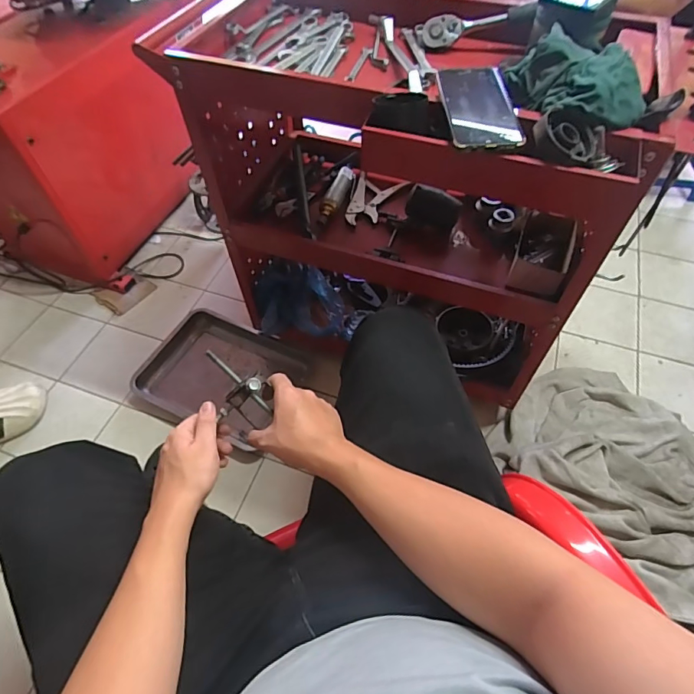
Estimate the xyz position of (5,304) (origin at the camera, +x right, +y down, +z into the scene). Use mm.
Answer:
(-958, -119, 1241)

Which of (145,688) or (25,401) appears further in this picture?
(25,401)

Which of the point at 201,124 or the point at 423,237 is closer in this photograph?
the point at 201,124

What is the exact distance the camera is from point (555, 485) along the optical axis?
0.848 meters

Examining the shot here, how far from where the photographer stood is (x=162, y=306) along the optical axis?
123.8 centimetres

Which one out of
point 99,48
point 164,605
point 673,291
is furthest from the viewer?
point 673,291

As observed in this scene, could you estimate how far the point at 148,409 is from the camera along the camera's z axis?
1.071 meters

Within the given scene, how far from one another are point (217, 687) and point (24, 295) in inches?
51.14

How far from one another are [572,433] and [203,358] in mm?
894

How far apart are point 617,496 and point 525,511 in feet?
1.825

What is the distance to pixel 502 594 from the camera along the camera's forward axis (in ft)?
1.043

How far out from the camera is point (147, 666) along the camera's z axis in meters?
0.312

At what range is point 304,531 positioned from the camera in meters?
0.465

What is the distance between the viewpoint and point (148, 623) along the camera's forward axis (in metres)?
0.332

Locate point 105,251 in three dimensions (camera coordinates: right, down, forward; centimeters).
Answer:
(-66.8, -26.4, 122.2)

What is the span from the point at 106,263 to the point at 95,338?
8.57 inches

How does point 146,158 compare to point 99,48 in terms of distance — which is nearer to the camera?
point 99,48

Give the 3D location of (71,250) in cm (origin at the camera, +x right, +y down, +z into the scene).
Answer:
(-73.8, -26.0, 118.4)

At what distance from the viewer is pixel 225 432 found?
0.502m

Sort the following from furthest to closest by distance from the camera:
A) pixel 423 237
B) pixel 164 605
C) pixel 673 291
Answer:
1. pixel 673 291
2. pixel 423 237
3. pixel 164 605

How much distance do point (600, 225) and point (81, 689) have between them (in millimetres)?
701

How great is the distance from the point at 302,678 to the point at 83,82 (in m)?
1.245

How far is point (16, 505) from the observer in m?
0.455
